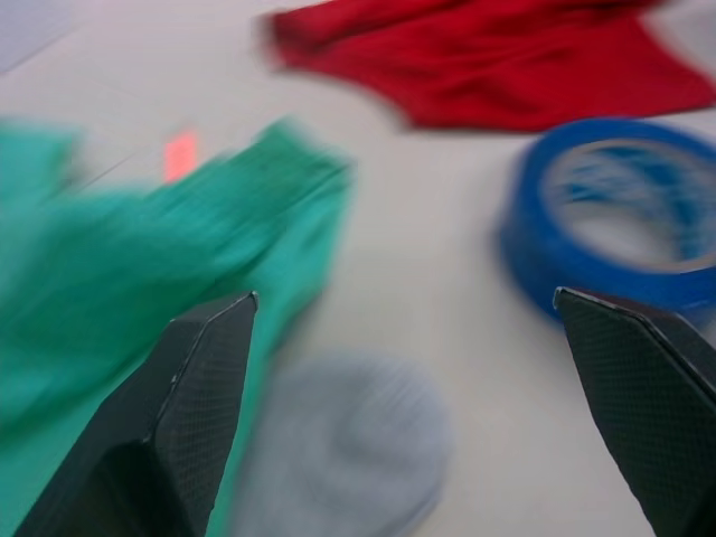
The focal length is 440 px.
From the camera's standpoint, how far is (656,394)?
0.223 feet

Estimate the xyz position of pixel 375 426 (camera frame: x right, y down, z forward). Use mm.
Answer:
(7, 61, 170)

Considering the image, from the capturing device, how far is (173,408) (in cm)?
6.0

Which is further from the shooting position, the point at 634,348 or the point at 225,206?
the point at 225,206

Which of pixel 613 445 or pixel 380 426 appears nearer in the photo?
pixel 613 445

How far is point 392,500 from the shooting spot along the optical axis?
0.155 meters

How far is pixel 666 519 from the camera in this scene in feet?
0.216

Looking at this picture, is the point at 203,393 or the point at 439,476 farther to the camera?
the point at 439,476

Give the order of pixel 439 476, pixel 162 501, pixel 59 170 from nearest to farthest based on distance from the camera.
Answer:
1. pixel 162 501
2. pixel 439 476
3. pixel 59 170

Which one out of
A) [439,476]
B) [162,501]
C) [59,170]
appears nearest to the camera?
[162,501]

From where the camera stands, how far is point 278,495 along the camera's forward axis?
162mm

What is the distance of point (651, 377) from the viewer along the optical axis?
69mm

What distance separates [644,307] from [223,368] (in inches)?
2.97

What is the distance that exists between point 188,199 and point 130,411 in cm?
14.1

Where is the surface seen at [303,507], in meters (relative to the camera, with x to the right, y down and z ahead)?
(-0.019, 0.086, 0.158)

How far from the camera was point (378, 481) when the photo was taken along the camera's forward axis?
6.25 inches

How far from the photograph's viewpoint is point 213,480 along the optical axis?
72mm

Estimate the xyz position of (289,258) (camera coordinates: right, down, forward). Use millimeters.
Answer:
(-31, -4, 200)

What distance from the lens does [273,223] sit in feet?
0.645

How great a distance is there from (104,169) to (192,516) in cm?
28.6

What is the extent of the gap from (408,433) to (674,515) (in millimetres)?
109

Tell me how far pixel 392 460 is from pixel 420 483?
1.3cm

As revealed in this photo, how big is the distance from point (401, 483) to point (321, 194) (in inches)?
5.26
